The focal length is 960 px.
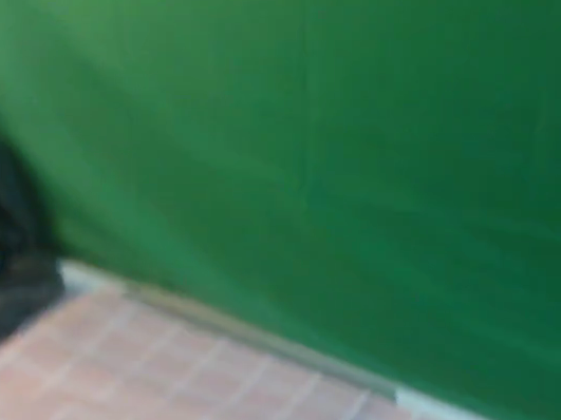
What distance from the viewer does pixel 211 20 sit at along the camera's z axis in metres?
0.729

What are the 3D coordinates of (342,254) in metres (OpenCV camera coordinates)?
(0.049, 0.035, 0.752)

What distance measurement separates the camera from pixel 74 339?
845 mm

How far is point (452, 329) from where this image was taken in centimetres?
71.8

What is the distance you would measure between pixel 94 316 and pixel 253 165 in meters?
0.218

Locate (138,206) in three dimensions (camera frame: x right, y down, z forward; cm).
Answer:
(-12.4, -0.3, 87.7)

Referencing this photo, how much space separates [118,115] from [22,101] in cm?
11.9

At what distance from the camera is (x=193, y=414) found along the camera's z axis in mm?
771

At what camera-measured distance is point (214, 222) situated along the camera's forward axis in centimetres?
82.5

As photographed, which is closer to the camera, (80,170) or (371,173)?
(371,173)

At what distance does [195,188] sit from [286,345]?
0.511ft

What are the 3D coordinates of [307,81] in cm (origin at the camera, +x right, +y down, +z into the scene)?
(2.0, -9.3, 69.8)

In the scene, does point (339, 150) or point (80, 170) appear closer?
point (339, 150)

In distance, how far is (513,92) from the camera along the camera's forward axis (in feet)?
1.963

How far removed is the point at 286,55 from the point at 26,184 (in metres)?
0.366

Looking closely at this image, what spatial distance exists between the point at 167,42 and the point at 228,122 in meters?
0.077

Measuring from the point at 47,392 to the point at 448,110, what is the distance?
39.6 cm

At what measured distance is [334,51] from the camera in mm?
671

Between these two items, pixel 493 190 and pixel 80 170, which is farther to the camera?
pixel 80 170

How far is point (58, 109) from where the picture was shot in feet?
2.904

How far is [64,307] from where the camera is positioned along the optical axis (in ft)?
2.895
